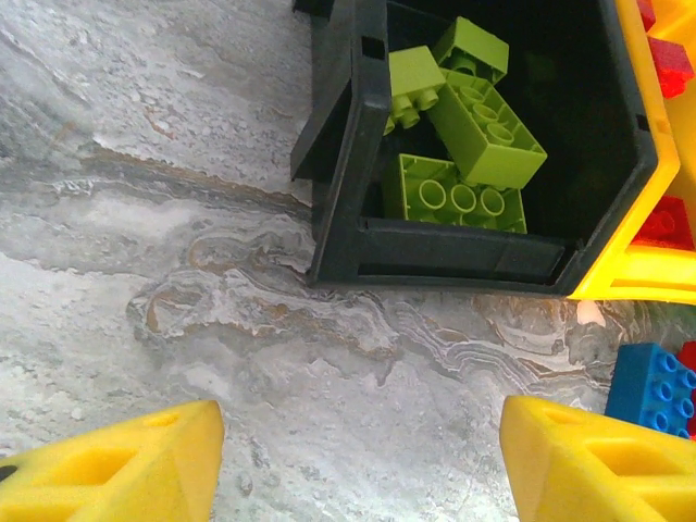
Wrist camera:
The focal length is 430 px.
- Which side of the long lime green lego seen at (x=494, y=151) is the blue lego seen at (x=650, y=390) not on, right or left?
- Left
- Suppose a robot drags the long lime green lego seen at (x=494, y=151) a little to the left. Relative to the image, is that away from the centre or toward the centre?
- Toward the centre
- In a Ken Burns effect going from the small lime green lego seen at (x=417, y=75) to the blue lego seen at (x=650, y=390), does the view drift right or left?
- Right
- If each half of the frame held a separate inventory, which half's inventory, left or right, would be missing the black bin seen at (x=583, y=111)?
- Left
